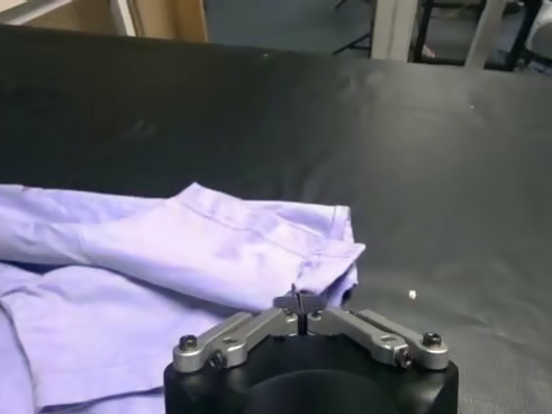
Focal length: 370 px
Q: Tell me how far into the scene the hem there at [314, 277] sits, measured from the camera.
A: About 0.251 metres
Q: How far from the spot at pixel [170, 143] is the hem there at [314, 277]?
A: About 0.233 metres
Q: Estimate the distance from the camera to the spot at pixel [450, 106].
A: About 0.429 metres
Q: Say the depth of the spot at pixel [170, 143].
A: About 0.399 metres
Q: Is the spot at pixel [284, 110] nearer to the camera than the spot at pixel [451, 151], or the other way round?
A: The spot at pixel [451, 151]
